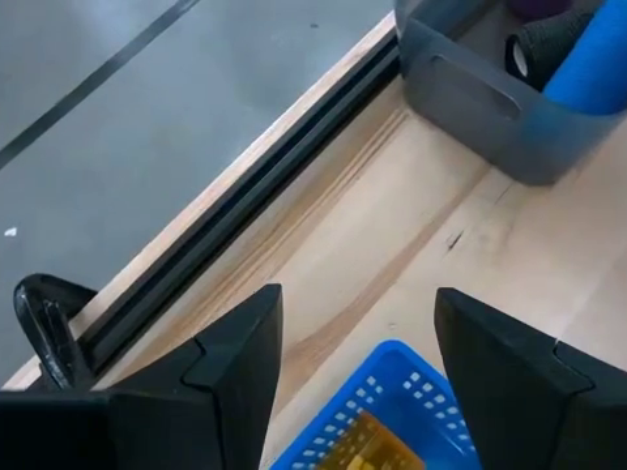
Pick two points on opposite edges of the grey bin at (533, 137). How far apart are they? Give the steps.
True size: about 12.1 cm
Edges: (398, 32), (600, 139)
Size in the image = sqrt((600 - 398)^2 + (139 - 32)^2) = 229 px
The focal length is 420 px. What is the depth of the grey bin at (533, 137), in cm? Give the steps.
Depth = focal length * true size / size in the image = 420 * 12.1 / 229 = 22.2 cm
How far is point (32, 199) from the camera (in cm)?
140.6
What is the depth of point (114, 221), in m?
1.322
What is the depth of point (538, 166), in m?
0.242
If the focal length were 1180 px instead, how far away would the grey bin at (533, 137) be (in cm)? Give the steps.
Depth = focal length * true size / size in the image = 1180 * 12.1 / 229 = 62.3 cm
